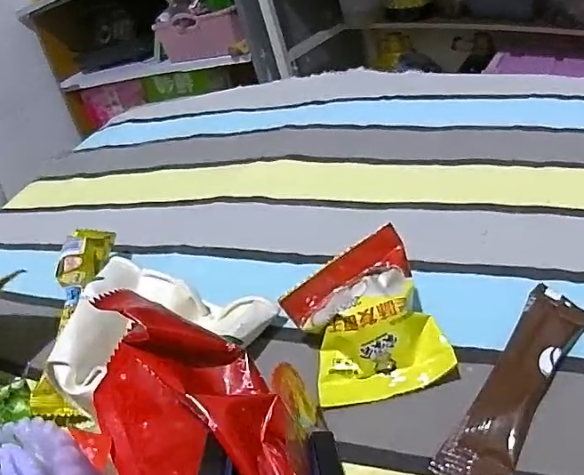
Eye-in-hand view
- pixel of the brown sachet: x=513, y=398
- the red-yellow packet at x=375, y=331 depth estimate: 195 mm
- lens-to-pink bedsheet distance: pink bedsheet not visible
